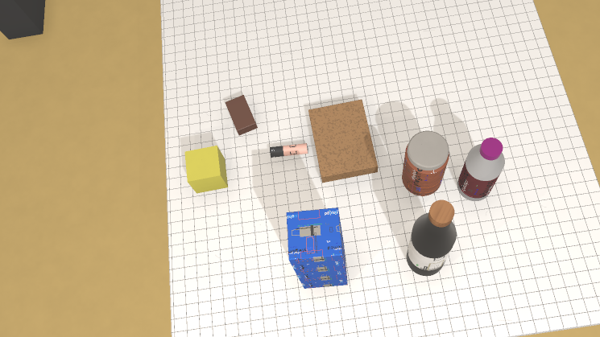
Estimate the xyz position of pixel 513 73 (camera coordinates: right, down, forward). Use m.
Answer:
(0.382, -0.170, 1.021)

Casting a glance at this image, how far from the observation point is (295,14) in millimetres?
1123

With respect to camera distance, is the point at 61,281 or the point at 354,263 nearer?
the point at 354,263

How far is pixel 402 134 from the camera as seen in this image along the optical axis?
3.276ft

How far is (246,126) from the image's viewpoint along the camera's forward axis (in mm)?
1017

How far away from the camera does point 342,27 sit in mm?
1099

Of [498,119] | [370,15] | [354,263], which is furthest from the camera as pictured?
[370,15]

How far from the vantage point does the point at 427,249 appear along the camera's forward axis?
2.529ft

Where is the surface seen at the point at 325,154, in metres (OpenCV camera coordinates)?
(0.044, -0.023, 0.970)

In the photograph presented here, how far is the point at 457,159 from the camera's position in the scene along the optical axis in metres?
0.969

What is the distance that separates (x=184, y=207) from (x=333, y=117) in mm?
302

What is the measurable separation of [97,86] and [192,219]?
1250mm

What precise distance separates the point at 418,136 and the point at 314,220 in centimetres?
22.3

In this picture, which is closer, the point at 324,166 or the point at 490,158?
the point at 490,158

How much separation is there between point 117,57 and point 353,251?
147.6cm

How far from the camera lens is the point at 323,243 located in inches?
29.22

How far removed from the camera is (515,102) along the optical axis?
0.998 metres
